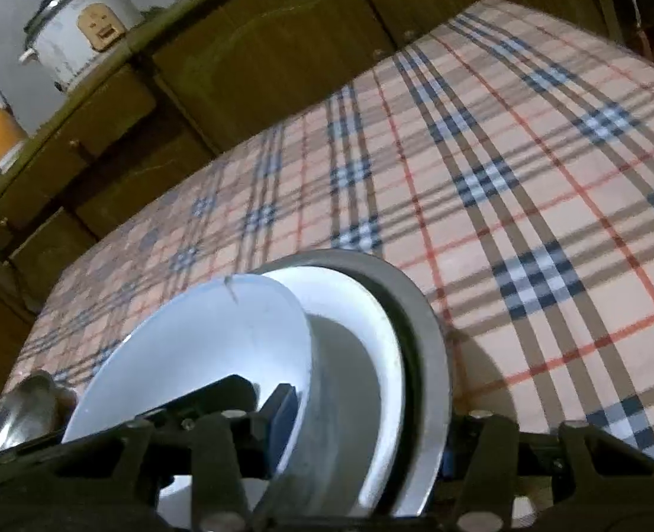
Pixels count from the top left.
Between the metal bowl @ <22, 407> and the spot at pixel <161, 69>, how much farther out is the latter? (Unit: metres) 0.264
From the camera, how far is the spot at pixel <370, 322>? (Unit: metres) 0.134
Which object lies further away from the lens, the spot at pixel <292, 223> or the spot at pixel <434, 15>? spot at pixel <434, 15>
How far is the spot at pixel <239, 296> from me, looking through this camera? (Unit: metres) 0.160
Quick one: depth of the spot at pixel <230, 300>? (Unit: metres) 0.164
